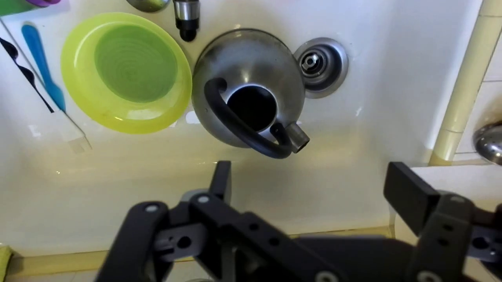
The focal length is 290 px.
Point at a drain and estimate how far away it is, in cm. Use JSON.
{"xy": [321, 57], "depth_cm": 51.9}
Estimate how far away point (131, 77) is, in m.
0.446
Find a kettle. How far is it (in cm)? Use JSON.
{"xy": [248, 94], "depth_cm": 41.1}
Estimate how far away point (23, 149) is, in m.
0.530
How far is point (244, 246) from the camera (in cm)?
8.6
